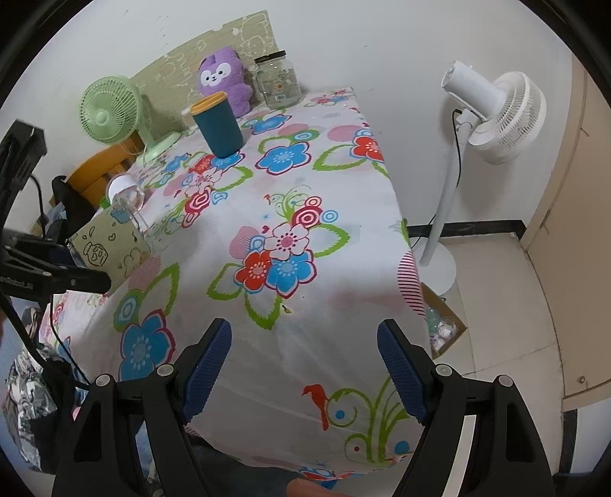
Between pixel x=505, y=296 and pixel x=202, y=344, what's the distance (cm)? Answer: 112.3 centimeters
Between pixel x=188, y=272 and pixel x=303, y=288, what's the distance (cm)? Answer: 12.1 centimeters
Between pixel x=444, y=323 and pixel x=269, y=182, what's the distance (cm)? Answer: 70.3 centimeters
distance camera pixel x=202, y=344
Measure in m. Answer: 0.089 meters
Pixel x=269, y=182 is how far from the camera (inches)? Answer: 10.5 inches
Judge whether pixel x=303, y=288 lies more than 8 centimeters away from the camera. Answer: yes
